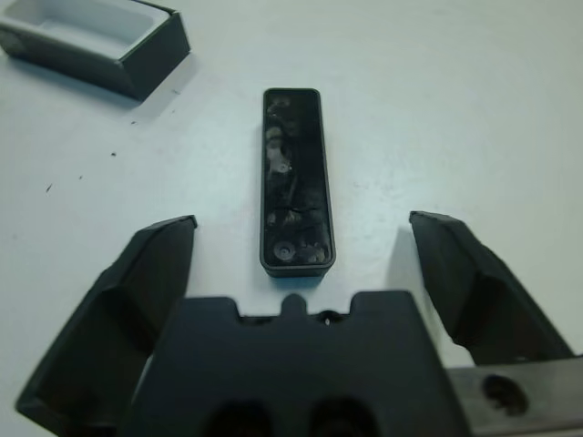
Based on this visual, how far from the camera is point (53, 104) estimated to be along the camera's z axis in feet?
0.458

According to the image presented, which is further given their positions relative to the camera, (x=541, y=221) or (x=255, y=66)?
(x=255, y=66)

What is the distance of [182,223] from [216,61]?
0.110m

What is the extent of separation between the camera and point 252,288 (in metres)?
0.108

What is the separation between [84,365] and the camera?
2.39 inches

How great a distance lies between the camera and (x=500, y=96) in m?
0.157

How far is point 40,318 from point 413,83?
0.211 metres

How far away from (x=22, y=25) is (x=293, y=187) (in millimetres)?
170

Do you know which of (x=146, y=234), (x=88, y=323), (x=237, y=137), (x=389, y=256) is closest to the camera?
(x=88, y=323)

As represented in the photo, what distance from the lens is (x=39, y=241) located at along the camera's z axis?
111 millimetres

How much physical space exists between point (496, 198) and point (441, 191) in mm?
27

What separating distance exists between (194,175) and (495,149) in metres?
0.153

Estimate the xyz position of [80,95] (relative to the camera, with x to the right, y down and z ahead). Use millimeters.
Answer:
(-118, -74, 142)

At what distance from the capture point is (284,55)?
162 mm

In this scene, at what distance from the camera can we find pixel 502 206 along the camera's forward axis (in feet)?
0.417

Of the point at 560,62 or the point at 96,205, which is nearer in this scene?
the point at 96,205

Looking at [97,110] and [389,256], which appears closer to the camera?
[389,256]

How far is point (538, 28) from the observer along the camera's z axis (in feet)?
0.619

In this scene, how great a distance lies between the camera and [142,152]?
0.427 ft

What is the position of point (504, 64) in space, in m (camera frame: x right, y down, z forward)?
(0.130, -0.108, 0.169)

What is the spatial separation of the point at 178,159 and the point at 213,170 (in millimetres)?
18

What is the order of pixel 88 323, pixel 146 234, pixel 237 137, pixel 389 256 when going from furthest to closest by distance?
pixel 237 137 → pixel 389 256 → pixel 146 234 → pixel 88 323

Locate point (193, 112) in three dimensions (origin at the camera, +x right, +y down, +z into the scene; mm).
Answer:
(-56, -64, 142)
